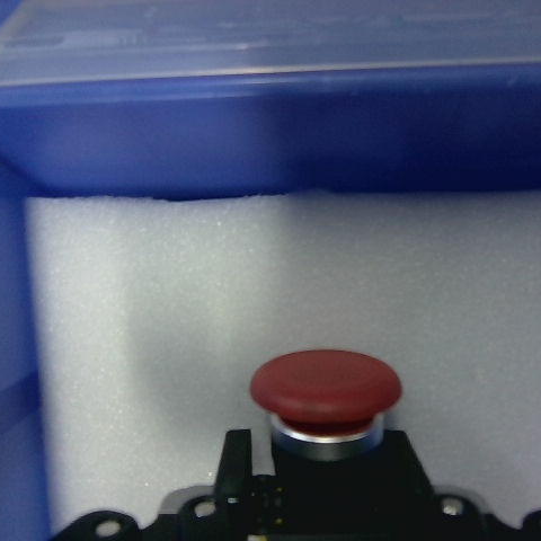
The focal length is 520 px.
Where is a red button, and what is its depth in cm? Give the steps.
Location: (326, 388)
Endpoints: (250, 386), (400, 394)
Apparent size = sqrt((400 - 250)**2 + (394 - 386)**2) = 150 px
Actual size ~ 4.0 cm
Distance = focal length * actual size / apparent size = 520 * 4.0 / 150 = 13.9 cm
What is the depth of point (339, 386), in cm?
13.6
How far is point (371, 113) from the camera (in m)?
0.121
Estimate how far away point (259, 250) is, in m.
0.154
